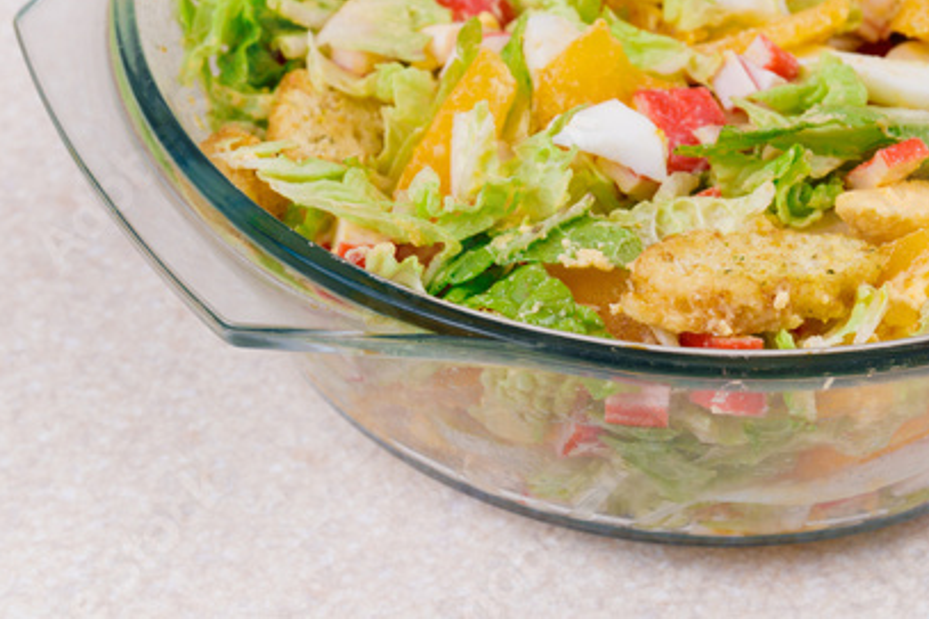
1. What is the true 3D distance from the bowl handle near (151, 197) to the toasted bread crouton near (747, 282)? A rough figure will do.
approx 10 centimeters
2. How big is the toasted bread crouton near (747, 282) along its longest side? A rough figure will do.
I'd guess 4 centimeters.
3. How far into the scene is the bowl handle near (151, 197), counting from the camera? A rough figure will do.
34 centimeters, roughly.
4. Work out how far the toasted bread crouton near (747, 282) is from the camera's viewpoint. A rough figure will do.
32 centimeters, roughly.
